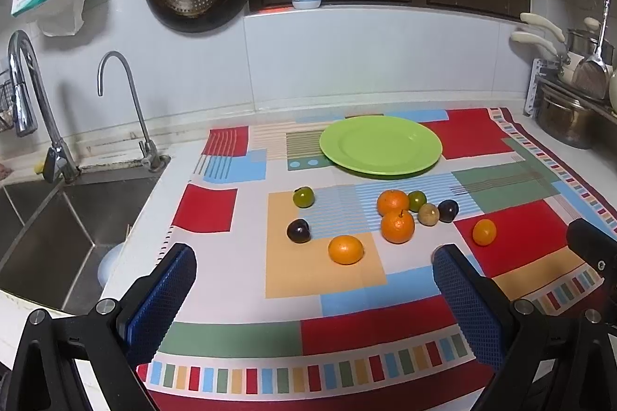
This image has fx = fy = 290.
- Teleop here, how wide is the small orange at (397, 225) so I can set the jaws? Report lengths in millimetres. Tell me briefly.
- About 39 millimetres across.
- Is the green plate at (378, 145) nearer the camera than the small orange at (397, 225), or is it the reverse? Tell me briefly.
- the small orange
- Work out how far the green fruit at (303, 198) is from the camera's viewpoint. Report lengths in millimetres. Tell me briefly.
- 374 millimetres.
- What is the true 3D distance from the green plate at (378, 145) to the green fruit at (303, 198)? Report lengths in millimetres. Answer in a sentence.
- That's roughly 203 millimetres.
